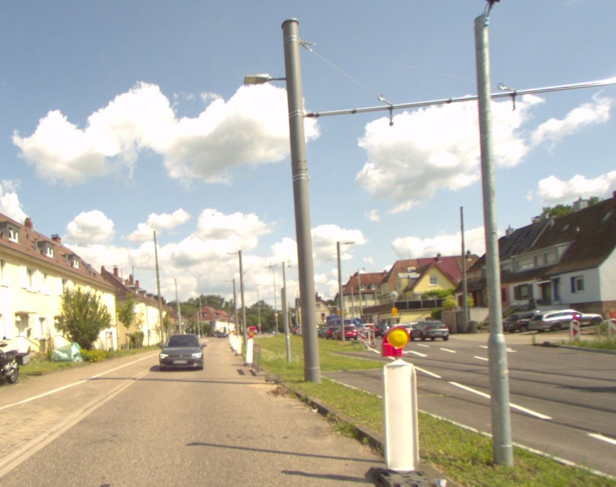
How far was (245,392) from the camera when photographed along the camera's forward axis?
11.4 meters

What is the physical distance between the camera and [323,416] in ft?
26.9

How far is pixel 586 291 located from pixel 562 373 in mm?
32351

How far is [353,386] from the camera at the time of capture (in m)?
12.9

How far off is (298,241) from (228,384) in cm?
457

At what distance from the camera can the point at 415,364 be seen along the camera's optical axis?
19125 mm

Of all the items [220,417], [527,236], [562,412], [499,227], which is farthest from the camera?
[527,236]

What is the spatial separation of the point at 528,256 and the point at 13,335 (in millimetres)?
47841

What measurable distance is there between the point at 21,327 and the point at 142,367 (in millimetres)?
8754

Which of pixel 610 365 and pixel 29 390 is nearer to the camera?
pixel 29 390

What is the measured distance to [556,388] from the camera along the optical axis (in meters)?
12.0

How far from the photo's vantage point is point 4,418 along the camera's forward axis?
24.8 feet

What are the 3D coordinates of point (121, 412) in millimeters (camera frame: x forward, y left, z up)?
(8486, 3827, -3409)

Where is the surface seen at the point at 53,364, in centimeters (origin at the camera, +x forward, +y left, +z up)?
(2031, 1279, -584)

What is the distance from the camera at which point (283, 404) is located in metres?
9.39

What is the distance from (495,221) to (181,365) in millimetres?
14113

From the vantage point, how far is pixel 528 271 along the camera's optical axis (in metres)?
51.8

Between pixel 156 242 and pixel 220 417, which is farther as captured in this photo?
pixel 156 242

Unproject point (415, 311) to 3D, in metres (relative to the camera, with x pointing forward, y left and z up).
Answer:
(68.87, -13.70, -9.64)

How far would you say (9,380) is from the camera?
11931mm

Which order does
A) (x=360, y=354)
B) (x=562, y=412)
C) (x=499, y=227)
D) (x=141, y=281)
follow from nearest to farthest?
1. (x=499, y=227)
2. (x=562, y=412)
3. (x=360, y=354)
4. (x=141, y=281)

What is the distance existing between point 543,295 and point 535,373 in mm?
36626
